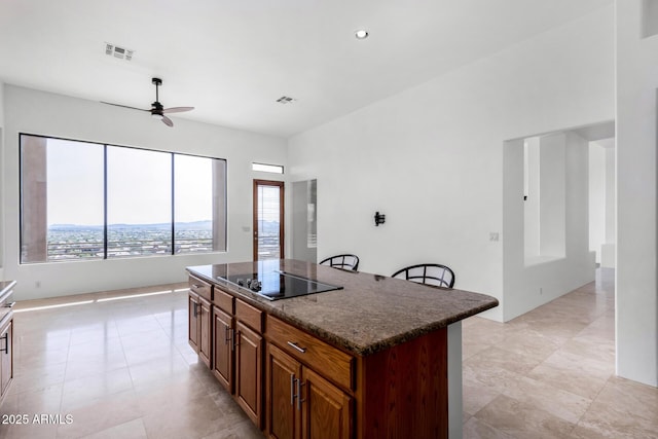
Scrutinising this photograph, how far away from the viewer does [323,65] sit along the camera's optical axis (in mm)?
4219

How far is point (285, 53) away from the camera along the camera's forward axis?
12.9 ft

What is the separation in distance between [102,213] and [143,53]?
10.7 feet

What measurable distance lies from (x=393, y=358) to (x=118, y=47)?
454 centimetres

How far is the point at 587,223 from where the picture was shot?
6.37m

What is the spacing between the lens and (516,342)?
3.32m

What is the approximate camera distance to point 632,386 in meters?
2.50

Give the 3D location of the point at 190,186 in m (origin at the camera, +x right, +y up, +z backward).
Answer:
(-2.99, 0.71, -6.77)

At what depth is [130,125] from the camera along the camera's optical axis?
5.89m

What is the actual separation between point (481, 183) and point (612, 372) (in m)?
2.32

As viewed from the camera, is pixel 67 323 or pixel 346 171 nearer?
pixel 67 323

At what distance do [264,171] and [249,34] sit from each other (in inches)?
172

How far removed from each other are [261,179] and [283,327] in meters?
6.39

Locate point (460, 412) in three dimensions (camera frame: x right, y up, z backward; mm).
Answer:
(698, -1029, -1664)

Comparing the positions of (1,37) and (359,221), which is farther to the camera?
(359,221)

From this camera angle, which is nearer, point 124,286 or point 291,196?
point 124,286

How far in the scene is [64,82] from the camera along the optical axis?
476 cm

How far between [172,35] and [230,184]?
3.87 metres

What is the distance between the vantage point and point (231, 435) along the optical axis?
1.96 metres

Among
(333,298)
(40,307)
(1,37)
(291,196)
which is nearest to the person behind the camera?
(333,298)

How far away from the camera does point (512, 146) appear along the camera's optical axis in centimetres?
399

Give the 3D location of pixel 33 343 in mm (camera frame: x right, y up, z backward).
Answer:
(-3203, -1348, -3389)

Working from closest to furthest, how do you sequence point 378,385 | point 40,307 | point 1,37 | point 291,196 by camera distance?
point 378,385
point 1,37
point 40,307
point 291,196
